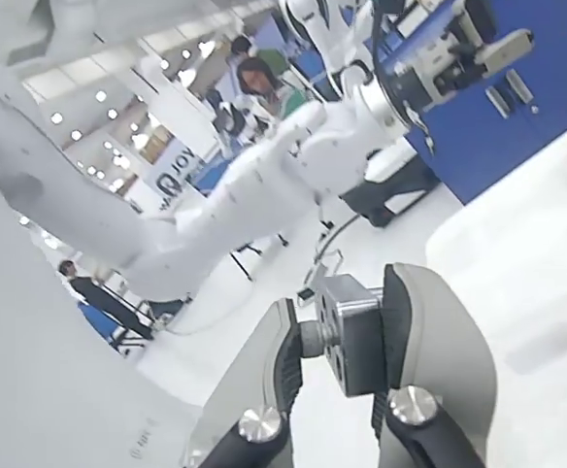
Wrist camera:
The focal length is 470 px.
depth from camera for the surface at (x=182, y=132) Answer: 5.844 m
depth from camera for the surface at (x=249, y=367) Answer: 0.103 m
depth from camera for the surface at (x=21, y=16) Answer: 5.391 m
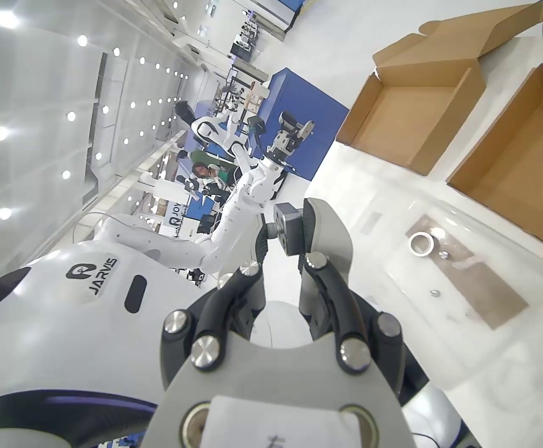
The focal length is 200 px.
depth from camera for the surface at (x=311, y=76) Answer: 3.016 m
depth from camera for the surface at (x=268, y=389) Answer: 0.051 m
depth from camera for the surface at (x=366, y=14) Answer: 2.233 m
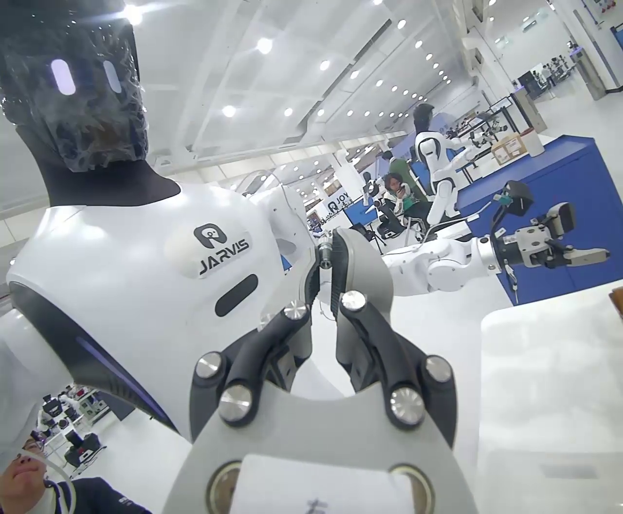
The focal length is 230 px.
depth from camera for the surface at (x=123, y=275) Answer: 0.209 m
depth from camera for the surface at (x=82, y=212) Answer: 0.233 m
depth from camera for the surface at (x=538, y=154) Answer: 1.341 m
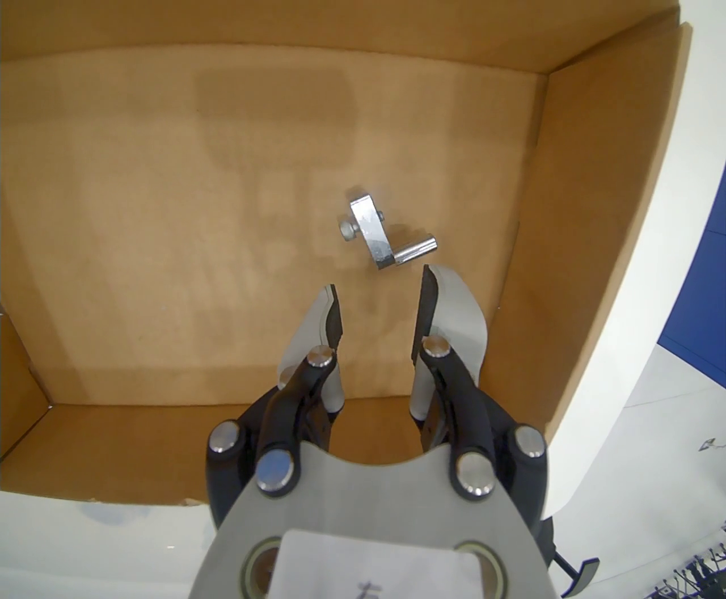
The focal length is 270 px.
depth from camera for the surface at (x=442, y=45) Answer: 0.111 m
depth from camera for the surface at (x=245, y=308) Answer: 0.153 m
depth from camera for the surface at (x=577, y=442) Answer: 0.263 m
